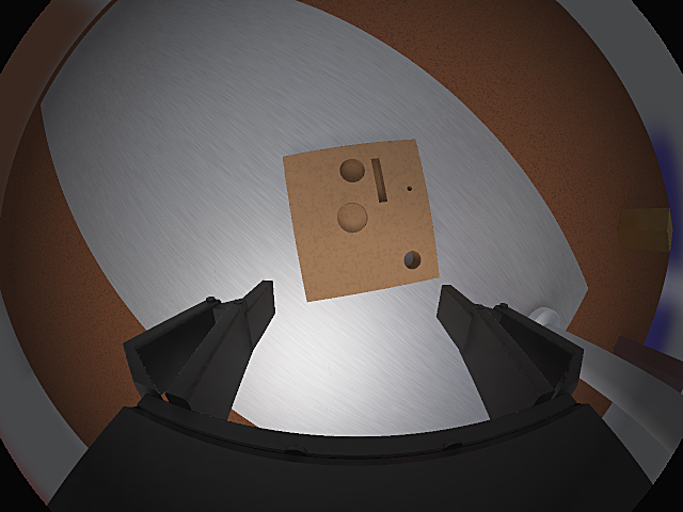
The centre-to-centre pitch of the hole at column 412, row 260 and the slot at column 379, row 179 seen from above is 8.9 cm.
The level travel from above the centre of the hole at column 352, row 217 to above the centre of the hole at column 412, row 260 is 7.6 cm.
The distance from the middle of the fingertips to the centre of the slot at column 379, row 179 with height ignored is 10.0 cm.
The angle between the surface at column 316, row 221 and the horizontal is 0°.
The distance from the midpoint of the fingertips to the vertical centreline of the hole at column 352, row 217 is 5.6 cm.
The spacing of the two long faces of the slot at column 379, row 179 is 0.9 cm.
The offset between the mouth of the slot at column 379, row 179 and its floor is 1.4 cm.
